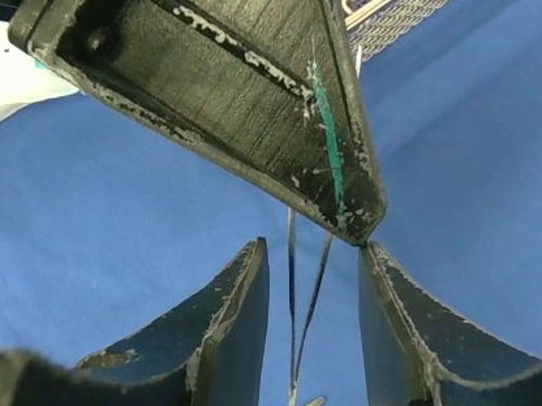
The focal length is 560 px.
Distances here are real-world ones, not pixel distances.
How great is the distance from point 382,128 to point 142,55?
0.741 ft

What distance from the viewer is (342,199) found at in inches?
5.20

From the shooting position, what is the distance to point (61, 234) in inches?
12.91

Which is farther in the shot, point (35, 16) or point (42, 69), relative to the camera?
point (42, 69)

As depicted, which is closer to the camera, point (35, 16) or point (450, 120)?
point (35, 16)

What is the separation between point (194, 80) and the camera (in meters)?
0.126

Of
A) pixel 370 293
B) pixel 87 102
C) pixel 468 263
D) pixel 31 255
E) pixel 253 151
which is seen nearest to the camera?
pixel 370 293

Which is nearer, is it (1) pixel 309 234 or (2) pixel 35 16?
(2) pixel 35 16

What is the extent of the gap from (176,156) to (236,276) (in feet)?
0.755

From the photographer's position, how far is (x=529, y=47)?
1.109ft

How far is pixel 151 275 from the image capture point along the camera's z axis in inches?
12.43

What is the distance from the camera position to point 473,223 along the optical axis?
30.8 cm

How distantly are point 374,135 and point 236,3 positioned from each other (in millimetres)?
220

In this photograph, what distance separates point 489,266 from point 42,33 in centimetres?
25.9

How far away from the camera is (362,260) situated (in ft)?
0.410

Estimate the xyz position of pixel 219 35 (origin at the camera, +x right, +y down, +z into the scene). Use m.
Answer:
(-0.011, -0.036, 0.121)

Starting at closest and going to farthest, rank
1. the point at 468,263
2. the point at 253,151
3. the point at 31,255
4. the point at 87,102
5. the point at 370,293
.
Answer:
1. the point at 370,293
2. the point at 253,151
3. the point at 468,263
4. the point at 31,255
5. the point at 87,102

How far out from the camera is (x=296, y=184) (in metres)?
0.132

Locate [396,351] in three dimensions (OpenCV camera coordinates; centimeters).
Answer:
(1.8, 2.1, 7.8)

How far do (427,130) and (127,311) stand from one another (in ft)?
0.651

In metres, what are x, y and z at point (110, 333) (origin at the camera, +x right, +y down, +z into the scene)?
(-0.085, 0.069, 0.309)

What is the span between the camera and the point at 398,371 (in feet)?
0.239

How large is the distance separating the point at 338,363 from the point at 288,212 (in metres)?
0.085
